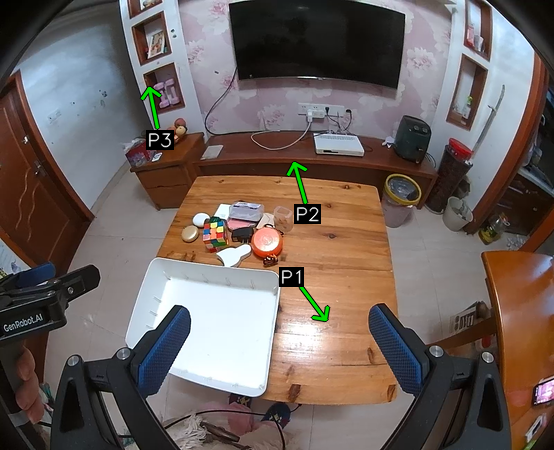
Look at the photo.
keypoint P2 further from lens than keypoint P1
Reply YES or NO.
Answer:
YES
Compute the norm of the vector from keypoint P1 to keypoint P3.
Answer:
about 1799 mm
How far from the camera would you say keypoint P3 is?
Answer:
about 1035 mm
